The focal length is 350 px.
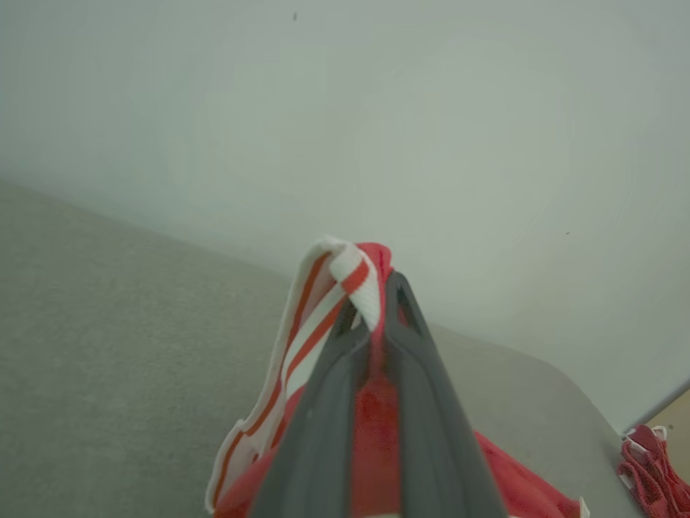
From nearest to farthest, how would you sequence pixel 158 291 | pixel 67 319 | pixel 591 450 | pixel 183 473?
pixel 183 473
pixel 67 319
pixel 158 291
pixel 591 450

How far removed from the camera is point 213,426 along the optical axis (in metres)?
0.204

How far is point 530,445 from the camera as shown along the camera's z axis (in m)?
0.360

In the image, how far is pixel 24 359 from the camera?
184 millimetres

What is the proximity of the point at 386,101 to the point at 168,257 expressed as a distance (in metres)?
0.333

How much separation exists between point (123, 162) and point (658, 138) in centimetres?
81.7

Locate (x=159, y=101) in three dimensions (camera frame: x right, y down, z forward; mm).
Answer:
(-223, -189, 437)

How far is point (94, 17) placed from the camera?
15.33 inches

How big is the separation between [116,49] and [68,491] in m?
0.444

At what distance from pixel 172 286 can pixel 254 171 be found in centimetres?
25.0

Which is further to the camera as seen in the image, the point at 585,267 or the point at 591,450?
the point at 585,267

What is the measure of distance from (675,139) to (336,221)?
596 millimetres

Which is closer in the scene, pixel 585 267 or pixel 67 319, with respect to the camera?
pixel 67 319

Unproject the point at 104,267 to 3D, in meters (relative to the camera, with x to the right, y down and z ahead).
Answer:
(-0.177, 0.006, 0.266)

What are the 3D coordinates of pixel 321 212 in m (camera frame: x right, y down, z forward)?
(-0.034, -0.069, 0.531)

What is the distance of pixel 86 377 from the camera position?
192 millimetres

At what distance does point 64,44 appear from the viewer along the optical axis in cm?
39.7

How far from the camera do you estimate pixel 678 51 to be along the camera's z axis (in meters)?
0.472

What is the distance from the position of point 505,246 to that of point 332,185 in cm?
32.9

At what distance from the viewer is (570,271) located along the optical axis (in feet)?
2.131

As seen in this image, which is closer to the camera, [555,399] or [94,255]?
[94,255]

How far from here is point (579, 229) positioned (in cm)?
60.5

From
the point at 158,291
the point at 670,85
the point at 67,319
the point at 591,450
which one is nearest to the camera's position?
the point at 67,319
